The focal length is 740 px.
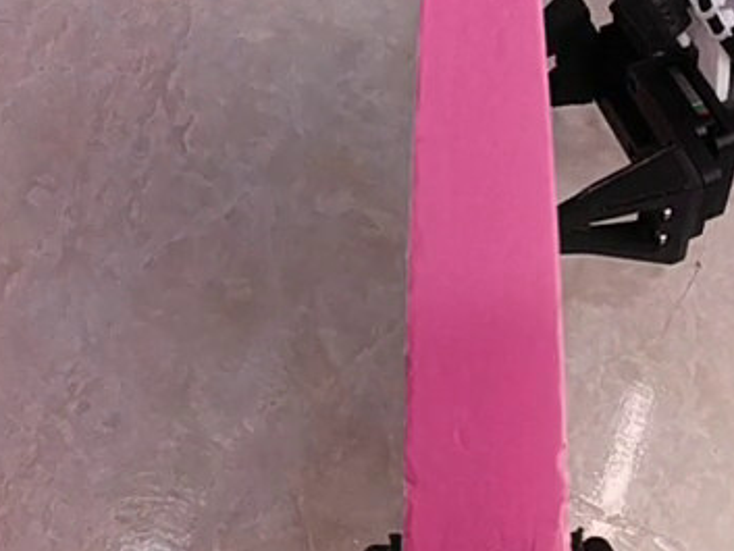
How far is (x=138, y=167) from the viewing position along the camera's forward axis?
0.436 m

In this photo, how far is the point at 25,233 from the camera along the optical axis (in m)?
0.413

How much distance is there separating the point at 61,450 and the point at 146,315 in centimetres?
9.1

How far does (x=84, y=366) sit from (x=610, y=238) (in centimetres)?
28.5

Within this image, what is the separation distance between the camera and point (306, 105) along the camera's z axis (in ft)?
1.525

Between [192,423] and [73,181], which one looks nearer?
[192,423]

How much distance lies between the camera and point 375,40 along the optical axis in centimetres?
49.0

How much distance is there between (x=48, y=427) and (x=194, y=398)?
0.279ft

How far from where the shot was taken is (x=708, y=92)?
0.272m

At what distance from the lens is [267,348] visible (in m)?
0.408

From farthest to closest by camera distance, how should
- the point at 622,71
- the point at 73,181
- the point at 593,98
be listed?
the point at 73,181 → the point at 593,98 → the point at 622,71

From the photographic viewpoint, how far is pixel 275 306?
1.368 feet

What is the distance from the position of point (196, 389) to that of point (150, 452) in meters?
0.043

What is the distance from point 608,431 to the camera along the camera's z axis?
16.25 inches

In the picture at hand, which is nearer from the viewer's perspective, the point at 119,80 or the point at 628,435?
the point at 628,435

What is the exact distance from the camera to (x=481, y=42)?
9.7 cm

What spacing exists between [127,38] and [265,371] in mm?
245

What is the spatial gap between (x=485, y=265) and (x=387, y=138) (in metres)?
0.387

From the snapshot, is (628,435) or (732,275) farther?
(732,275)

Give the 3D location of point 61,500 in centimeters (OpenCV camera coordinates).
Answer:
(-16.7, 12.2, 36.5)

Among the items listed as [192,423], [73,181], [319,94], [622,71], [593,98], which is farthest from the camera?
[319,94]

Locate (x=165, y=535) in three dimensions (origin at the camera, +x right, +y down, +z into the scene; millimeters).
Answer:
(-109, 137, 366)

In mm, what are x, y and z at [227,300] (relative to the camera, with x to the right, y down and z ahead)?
(-79, 15, 414)
